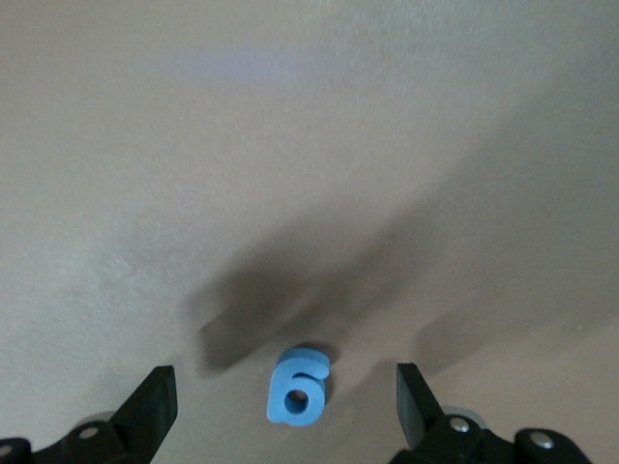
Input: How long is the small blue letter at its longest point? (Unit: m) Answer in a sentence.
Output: I'd guess 0.034m.
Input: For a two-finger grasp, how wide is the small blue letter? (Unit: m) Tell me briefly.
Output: 0.023m
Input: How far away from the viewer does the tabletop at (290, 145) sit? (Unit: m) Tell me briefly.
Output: Approximately 0.141m.
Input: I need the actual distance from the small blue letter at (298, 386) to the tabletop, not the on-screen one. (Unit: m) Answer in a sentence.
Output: It's about 0.097m.
